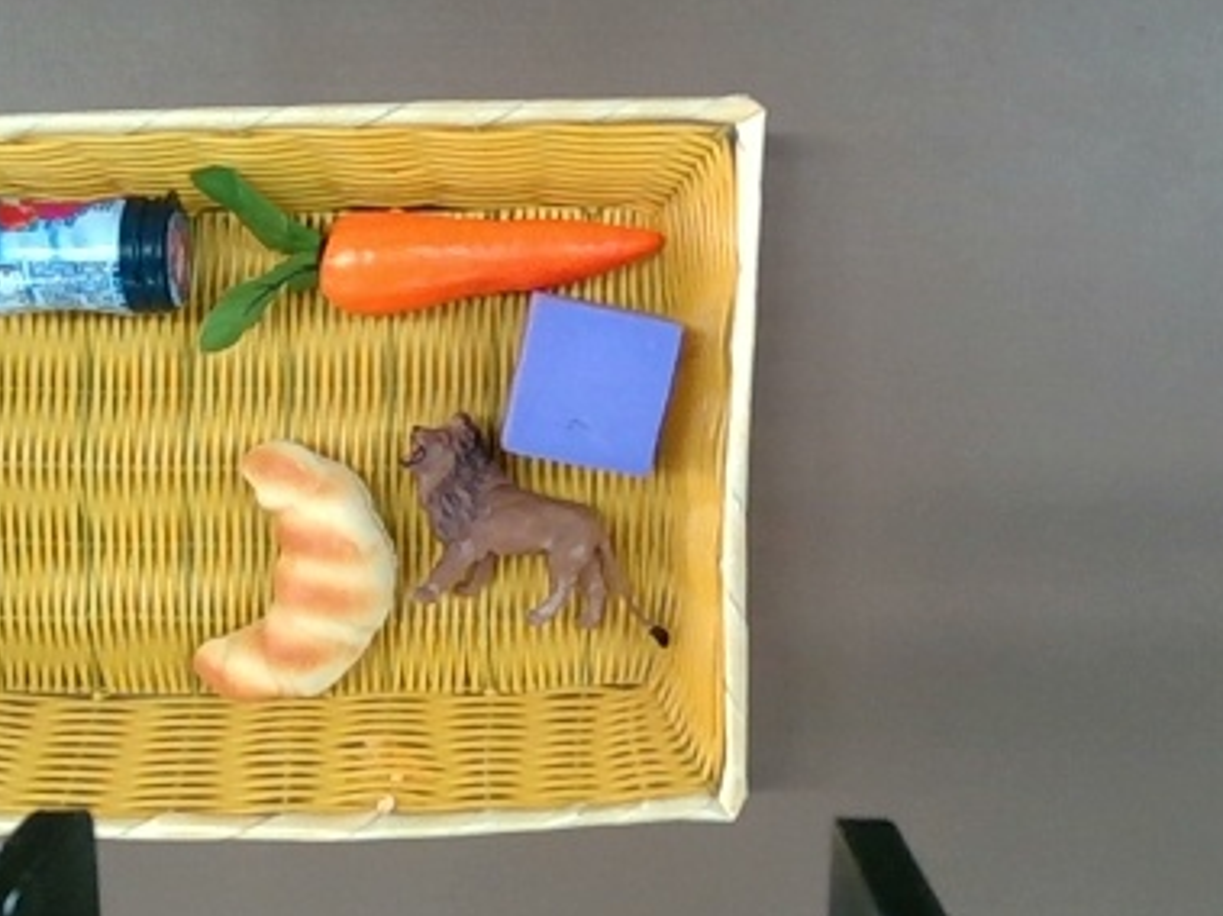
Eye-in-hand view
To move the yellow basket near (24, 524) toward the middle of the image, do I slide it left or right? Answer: Right
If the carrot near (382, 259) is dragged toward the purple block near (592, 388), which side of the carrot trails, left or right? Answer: Left
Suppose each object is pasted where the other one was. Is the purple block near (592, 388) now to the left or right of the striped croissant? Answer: Left
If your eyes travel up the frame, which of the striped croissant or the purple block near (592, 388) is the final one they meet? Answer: The purple block
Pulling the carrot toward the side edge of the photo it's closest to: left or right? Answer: Left
